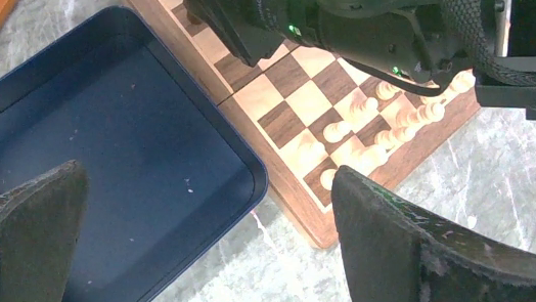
(1) the blue tray at column 101, row 104 less than 0.13 m from the end effector fingertips
(Y/N)
Solution: N
(2) What depth would a depth sensor at the camera report for the board at column 282, row 98? Tell me briefly.
Solution: Its depth is about 0.371 m.
(3) To center the gripper on the board at column 282, row 98, go left or right? Tell me briefly.
Solution: Right, no doubt.
